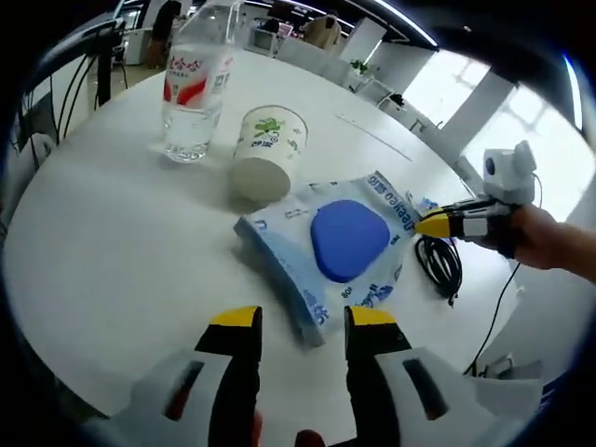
**Question:** Could you tell me how far apart the spot at x=150, y=318 and the spot at x=194, y=231 really are (millimetres)?
**Answer:** About 73 millimeters.

**Question:** I need to know which of the spot at x=194, y=231 and the spot at x=314, y=210 is farther from the camera.
**Answer:** The spot at x=314, y=210.

**Question:** Looking at this photo, what's the depth of the spot at x=150, y=318 (millimetres)?
**Answer:** About 84 millimeters.

**Question:** how far between the spot at x=330, y=66 and the spot at x=316, y=299
[millimetres]
**Answer:** About 1199 millimeters.

**Question:** The spot at x=316, y=299 — depth (millimetres)?
**Answer:** About 134 millimeters.

**Question:** Now determine: the spot at x=462, y=138 or the spot at x=330, y=66, which is farther from the camera?
**Answer:** The spot at x=462, y=138.

**Question:** Depth of the spot at x=340, y=287 from the viewer (millimetres)?
**Answer:** About 153 millimeters.

